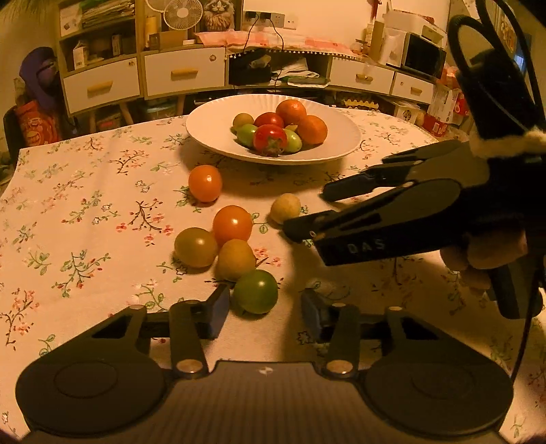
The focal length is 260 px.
how far is pixel 330,187 from pixel 171,316 in real life
A) 17.6 cm B) 8.0 cm C) 1.7 cm D) 3.6 cm
A
Give me the range from the camera to pixel 299,262.
A) 18.9 cm B) 28.3 cm C) 12.6 cm
A
In terms of depth, which comes first from the camera: pixel 171,316 or pixel 190,109?
A) pixel 190,109 B) pixel 171,316
B
Of the two, pixel 189,96 and pixel 203,239, which is closest to the camera?
A) pixel 203,239 B) pixel 189,96
A
Camera distance of pixel 424,197?
A) 14.5 cm B) 10.1 cm
B
Compute the depth of pixel 330,187 in camera coordinates.
A) 92.9 cm B) 21.8 cm C) 45.0 cm
B
How far do you reckon pixel 189,96 is from pixel 424,197?
A) 517.3 cm B) 250.4 cm C) 121.2 cm D) 1068.6 cm
C
What is the true 3D distance from pixel 190,109 to pixel 203,239?
A) 116.6 cm B) 59.3 cm
A
